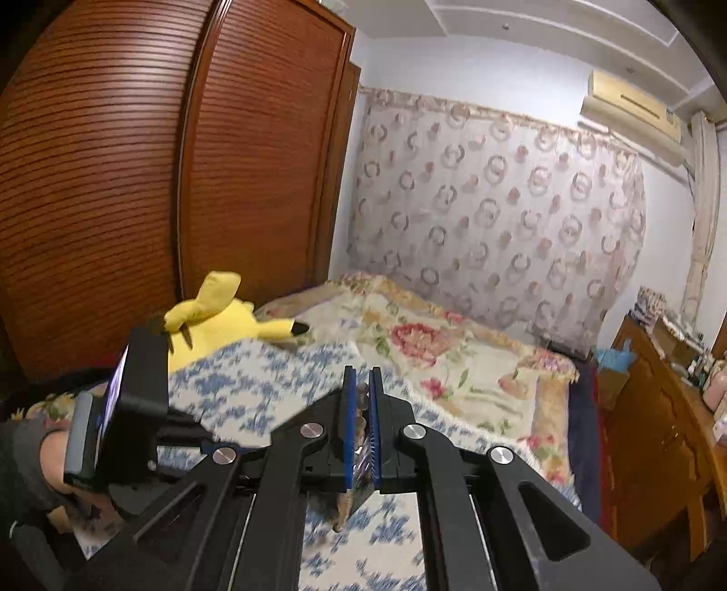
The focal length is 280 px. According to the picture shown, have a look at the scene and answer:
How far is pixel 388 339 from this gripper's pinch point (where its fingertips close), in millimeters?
1004

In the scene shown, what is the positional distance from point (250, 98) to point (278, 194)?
0.438m

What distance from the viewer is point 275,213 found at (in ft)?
3.630

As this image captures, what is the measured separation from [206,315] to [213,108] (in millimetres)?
663

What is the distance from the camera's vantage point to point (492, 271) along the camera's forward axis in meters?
1.870

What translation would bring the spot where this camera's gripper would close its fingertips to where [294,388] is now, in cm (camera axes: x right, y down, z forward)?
(-11.2, 9.6, 30.8)

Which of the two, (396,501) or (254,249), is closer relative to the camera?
(396,501)

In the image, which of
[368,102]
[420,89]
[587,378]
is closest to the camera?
[587,378]

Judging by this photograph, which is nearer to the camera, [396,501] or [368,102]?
[396,501]

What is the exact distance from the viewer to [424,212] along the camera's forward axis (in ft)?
6.527

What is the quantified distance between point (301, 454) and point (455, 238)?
6.788ft

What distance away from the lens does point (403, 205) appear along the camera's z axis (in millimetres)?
2053

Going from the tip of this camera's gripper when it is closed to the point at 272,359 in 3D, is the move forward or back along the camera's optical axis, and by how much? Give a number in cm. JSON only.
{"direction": "forward", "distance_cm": 36.1}

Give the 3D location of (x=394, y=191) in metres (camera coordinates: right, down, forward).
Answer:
(0.251, -0.899, 2.050)

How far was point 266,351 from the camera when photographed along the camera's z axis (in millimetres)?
511

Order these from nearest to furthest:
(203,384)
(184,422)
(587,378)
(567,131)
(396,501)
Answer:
1. (184,422)
2. (396,501)
3. (203,384)
4. (587,378)
5. (567,131)

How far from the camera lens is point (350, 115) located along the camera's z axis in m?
1.890

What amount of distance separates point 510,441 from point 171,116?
1.417m

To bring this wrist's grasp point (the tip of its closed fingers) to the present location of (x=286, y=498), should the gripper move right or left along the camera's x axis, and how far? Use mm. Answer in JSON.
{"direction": "left", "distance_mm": 19}

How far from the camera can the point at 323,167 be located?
3.992 feet

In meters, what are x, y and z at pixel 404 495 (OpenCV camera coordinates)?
(0.052, 0.234, 0.288)

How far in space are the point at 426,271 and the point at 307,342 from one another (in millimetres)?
1410

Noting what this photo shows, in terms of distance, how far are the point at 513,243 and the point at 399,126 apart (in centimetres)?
123.5

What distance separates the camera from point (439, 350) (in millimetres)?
1118

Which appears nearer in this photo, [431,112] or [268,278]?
[268,278]

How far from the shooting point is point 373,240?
228.0 centimetres

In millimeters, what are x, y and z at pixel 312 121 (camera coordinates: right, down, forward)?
(-219, -827, 1040)
